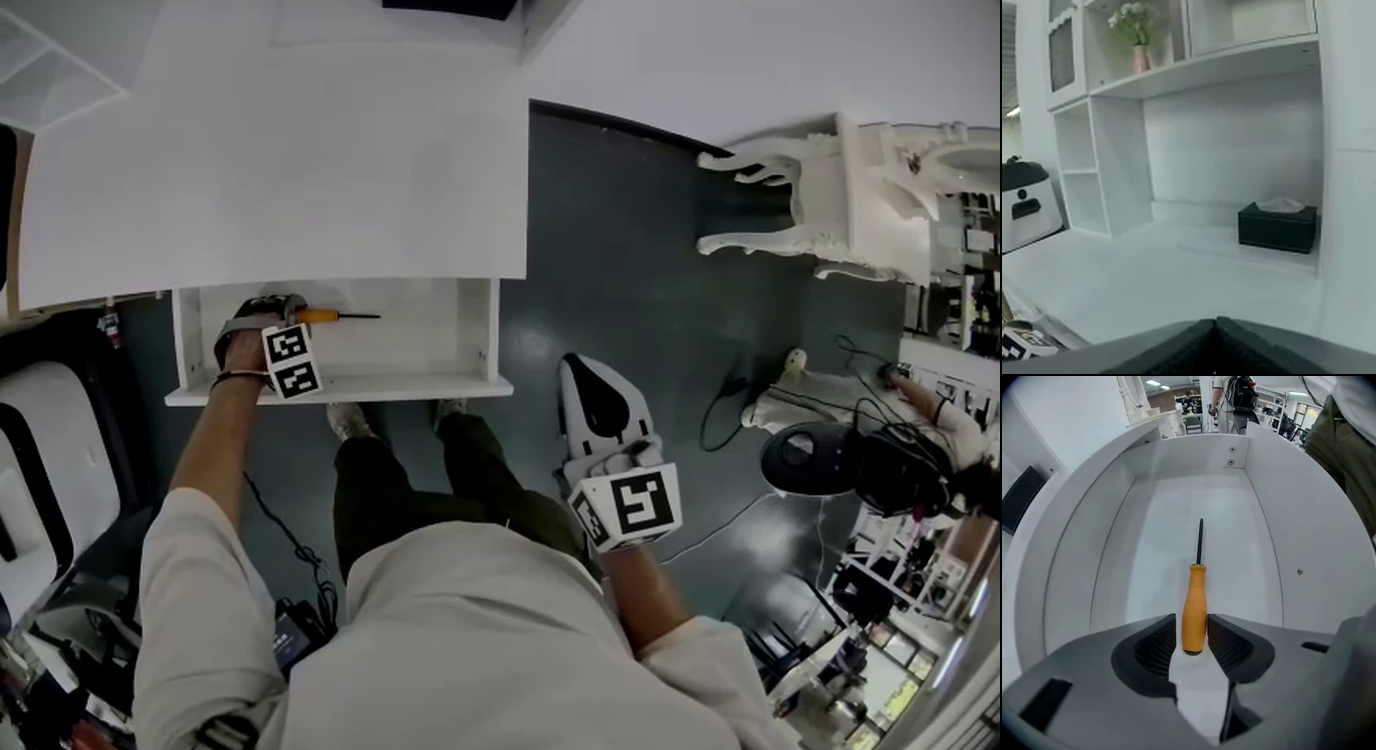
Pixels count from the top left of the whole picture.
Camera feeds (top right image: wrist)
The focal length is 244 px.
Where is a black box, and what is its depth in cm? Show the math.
Location: (1278, 227)
Endpoints: (1274, 248), (1281, 198)
Size in the image = √((1281 - 1274)² + (248 - 198)²) = 50 px
True size ≈ 13.9 cm
Distance from the camera = focal length × true size / size in the image = 244 × 13.9 / 50 = 67.8 cm
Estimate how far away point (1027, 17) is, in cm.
116.3
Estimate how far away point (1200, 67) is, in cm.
55.1
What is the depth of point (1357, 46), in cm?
51.6
